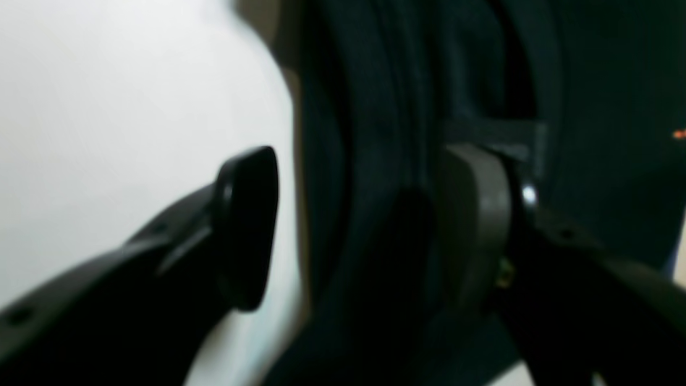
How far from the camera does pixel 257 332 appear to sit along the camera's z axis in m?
0.136

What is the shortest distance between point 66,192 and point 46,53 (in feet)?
0.122

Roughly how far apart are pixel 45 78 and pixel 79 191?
0.102 ft

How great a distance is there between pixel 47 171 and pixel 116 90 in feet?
0.094

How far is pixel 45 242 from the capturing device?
0.110m

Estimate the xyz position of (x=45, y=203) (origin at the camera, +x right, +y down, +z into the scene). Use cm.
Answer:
(-8.0, 0.3, 11.0)

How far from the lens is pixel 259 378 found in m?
0.134

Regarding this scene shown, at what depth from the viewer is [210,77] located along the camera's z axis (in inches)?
5.03

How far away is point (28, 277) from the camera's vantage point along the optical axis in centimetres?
10.8

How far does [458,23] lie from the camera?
154 mm

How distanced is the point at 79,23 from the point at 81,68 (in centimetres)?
1.2

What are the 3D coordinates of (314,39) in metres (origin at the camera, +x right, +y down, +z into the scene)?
(-0.010, -0.053, 0.137)

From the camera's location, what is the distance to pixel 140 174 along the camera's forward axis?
120mm

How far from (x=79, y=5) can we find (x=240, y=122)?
52 millimetres

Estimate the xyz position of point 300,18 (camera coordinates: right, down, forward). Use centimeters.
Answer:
(-1.5, -6.2, 14.1)

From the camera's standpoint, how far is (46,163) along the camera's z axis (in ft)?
0.359

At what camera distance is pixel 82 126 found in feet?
0.370

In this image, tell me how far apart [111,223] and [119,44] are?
52 mm
